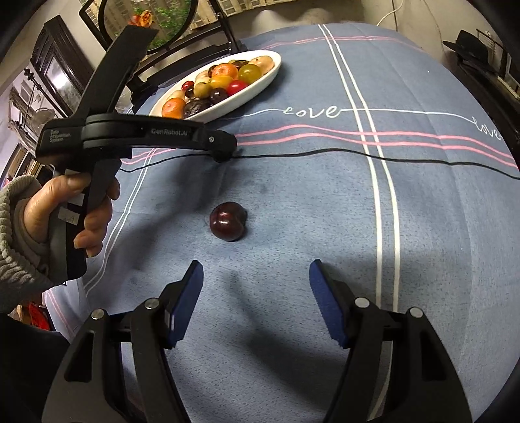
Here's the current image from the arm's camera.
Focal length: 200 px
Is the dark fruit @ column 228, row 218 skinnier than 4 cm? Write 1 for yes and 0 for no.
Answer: 1
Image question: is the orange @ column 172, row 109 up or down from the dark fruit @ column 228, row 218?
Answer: up
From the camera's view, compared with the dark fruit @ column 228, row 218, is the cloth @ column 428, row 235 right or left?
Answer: right
